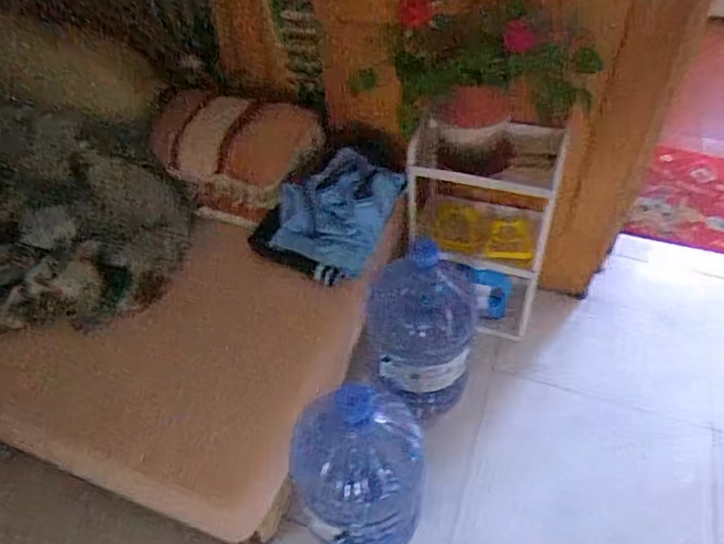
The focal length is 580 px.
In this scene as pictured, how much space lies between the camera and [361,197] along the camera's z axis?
3.935 feet

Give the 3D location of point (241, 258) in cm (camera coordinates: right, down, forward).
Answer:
(-26.6, -3.0, 127.1)

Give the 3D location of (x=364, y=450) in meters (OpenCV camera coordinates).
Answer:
(0.005, 0.298, 0.962)

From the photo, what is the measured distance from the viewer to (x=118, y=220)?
1203 millimetres

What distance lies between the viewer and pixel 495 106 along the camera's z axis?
4.103ft

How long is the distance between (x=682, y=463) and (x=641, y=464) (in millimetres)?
88

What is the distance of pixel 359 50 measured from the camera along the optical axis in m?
1.168

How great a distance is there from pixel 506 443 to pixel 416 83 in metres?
0.845

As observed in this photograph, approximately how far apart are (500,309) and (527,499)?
45.6cm

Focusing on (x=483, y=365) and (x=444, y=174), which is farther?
(x=483, y=365)

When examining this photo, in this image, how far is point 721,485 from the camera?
1.283m

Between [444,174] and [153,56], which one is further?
[153,56]

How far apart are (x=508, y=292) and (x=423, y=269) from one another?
0.282m

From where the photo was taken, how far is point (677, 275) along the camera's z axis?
162.4 cm

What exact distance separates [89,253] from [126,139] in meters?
0.268

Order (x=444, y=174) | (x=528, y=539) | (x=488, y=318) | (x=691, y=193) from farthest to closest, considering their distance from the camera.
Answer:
(x=691, y=193), (x=488, y=318), (x=528, y=539), (x=444, y=174)

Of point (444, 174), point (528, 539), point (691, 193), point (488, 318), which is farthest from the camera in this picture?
point (691, 193)

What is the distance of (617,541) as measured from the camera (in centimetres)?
128.4

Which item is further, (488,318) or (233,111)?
(488,318)

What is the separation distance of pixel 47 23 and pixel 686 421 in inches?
65.21

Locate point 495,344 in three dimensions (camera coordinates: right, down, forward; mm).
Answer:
(336, 182, 1454)

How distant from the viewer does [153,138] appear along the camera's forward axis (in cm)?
127.5

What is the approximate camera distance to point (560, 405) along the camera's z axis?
1.397m
